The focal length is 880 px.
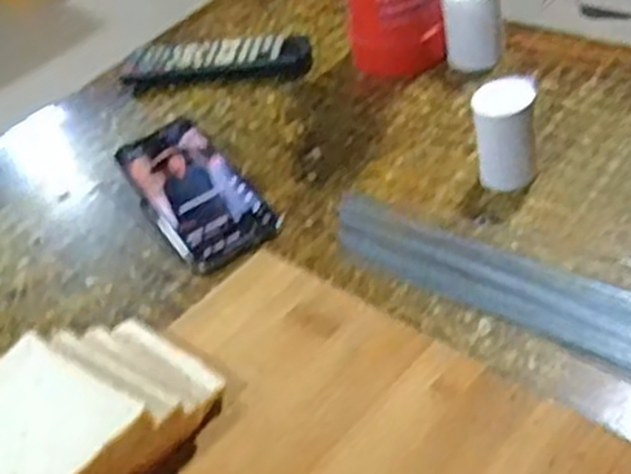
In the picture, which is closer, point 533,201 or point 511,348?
point 511,348

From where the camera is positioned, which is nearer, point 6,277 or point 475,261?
point 475,261

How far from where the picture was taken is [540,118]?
70.2cm

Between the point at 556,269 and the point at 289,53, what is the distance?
0.34 m

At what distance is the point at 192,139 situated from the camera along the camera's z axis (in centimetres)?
74.4

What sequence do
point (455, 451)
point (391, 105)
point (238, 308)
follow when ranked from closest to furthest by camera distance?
1. point (455, 451)
2. point (238, 308)
3. point (391, 105)

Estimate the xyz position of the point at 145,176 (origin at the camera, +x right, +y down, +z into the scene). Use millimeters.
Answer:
(-135, -48, 725)

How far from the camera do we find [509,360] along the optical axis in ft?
1.79

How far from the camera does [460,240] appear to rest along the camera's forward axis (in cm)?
62.9

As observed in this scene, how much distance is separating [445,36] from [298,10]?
19.5 cm

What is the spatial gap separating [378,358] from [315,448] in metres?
0.07

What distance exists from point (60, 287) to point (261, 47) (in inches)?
11.73

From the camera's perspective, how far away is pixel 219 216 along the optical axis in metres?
0.69

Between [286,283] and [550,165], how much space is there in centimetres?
22.6

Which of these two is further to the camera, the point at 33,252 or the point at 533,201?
the point at 33,252

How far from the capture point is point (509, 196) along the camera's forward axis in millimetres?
652

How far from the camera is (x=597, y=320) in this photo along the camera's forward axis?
1.796ft

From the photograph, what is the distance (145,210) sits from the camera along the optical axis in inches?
28.71

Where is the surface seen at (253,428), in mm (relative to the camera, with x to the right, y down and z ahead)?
(-36, 114, 527)

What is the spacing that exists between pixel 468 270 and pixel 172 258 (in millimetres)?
227

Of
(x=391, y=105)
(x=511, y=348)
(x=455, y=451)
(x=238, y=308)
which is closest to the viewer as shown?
(x=455, y=451)

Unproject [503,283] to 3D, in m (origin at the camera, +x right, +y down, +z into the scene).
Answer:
(0.128, 0.031, 0.589)

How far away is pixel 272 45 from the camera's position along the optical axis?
32.79 inches
